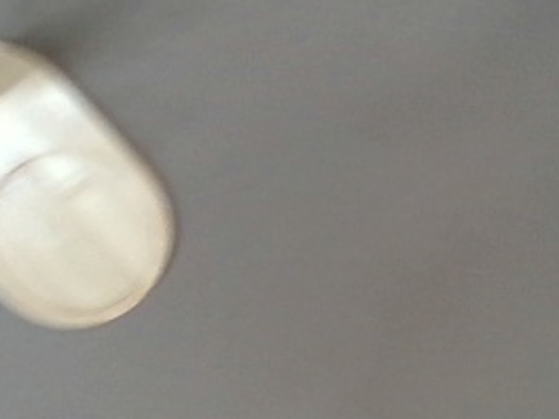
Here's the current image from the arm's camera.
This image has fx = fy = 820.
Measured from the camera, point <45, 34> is 57.5 cm away.
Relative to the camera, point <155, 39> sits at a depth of 57.8 cm.
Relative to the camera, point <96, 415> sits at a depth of 63.5 cm.
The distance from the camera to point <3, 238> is 59.4 cm.
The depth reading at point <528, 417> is 65.0 cm.
